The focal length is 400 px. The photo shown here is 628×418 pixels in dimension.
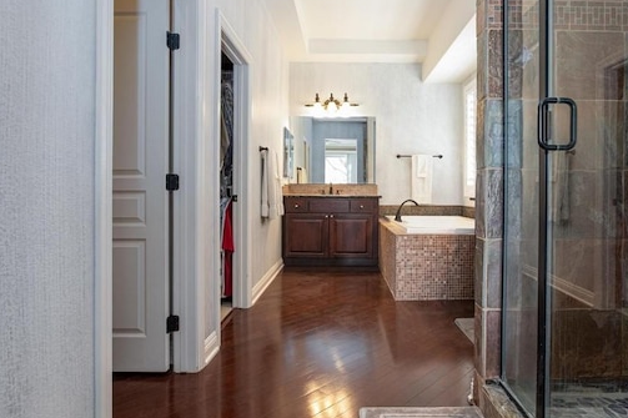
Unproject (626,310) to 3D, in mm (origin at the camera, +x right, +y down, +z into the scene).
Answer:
(1457, 471, 1752)

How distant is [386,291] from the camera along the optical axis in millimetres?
3634

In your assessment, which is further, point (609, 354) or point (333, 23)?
point (333, 23)

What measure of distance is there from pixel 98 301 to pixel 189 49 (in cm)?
132

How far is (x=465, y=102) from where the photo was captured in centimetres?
495

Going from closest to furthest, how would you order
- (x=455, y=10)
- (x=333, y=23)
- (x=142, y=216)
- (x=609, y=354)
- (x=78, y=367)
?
(x=78, y=367) < (x=609, y=354) < (x=142, y=216) < (x=455, y=10) < (x=333, y=23)

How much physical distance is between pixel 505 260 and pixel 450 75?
375 cm

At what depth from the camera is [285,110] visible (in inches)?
192

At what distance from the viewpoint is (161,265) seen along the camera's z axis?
6.74ft

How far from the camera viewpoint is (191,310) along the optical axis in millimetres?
2072

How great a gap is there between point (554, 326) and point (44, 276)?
161 cm

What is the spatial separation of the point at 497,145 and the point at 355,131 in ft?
12.2

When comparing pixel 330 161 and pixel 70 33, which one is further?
pixel 330 161

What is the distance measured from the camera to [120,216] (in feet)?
6.78

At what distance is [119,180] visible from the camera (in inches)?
81.2

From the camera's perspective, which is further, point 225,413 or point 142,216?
point 142,216

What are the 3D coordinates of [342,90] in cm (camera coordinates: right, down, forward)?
(39, -159, 521)

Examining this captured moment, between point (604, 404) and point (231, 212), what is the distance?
98.5 inches

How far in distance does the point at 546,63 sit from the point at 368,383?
1.58 m

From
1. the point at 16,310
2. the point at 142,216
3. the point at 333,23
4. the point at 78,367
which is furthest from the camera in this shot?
the point at 333,23

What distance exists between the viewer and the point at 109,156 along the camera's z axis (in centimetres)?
133

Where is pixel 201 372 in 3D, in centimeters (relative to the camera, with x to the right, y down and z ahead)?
(-56, 82, 209)

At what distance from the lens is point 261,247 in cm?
367
